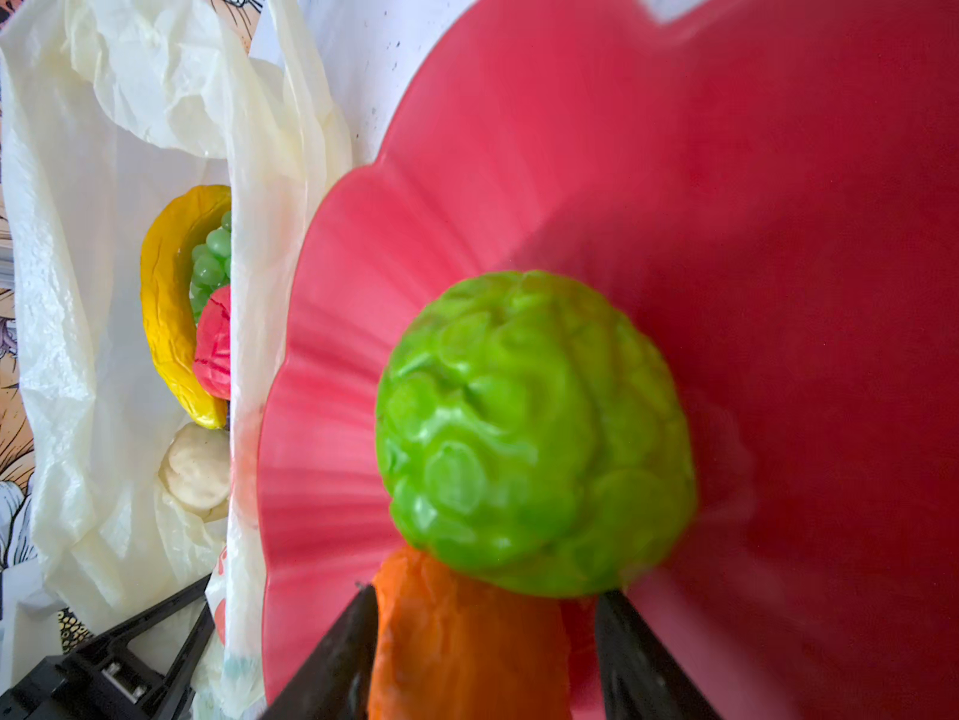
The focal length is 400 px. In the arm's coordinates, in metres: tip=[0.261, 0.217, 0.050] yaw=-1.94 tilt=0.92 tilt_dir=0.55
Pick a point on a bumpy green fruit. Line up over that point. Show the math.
Bumpy green fruit: pixel (533, 429)
Going straight down, the gripper lands at: (481, 613)
Error right in the image: about 0.022 m
Error up in the image: about 0.041 m
Image right, in the arm's axes = (cos(yaw), sin(yaw)) = (cos(-1.94), sin(-1.94)) = (-0.361, -0.933)
Image up, in the arm's axes = (-sin(yaw), cos(yaw)) = (0.933, -0.361)
Move = error right * image right + error up * image up = 0.022 * (-0.361, -0.933) + 0.041 * (0.933, -0.361) = (0.030, -0.035) m
Target = tip + move = (0.261, 0.217) + (0.030, -0.035) = (0.291, 0.182) m
Distance to move = sqrt(0.030^2 + (-0.035)^2) = 0.046 m
Lined up before the move (within 0.02 m)? 0.046 >= 0.02, so no
